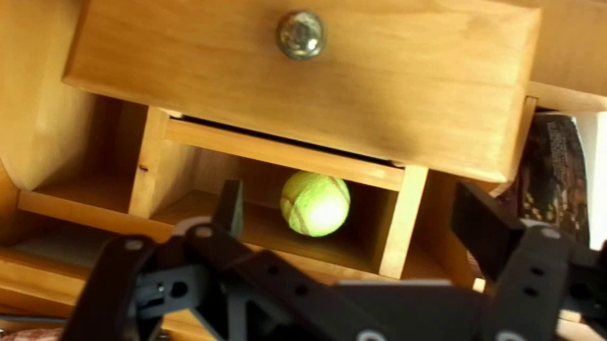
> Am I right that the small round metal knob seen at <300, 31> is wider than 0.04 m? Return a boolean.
False
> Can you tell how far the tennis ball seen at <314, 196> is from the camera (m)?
0.324 m.
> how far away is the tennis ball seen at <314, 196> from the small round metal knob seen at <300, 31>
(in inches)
7.1 in.
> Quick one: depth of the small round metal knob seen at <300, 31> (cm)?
16.8 cm.
